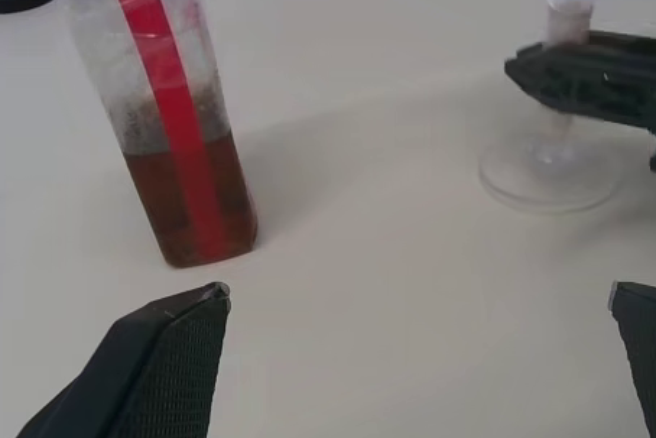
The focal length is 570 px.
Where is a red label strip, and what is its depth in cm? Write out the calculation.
Location: (152, 54)
Edge pixels: (149, 79), (183, 68)
Apparent size = √((183 - 149)² + (79 - 68)²) = 36 px
True size ≈ 1.3 cm
Distance from the camera = focal length × true size / apparent size = 570 × 1.3 / 36 = 20.6 cm
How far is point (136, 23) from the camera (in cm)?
18.6
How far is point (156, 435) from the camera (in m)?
0.070
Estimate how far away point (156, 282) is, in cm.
25.7
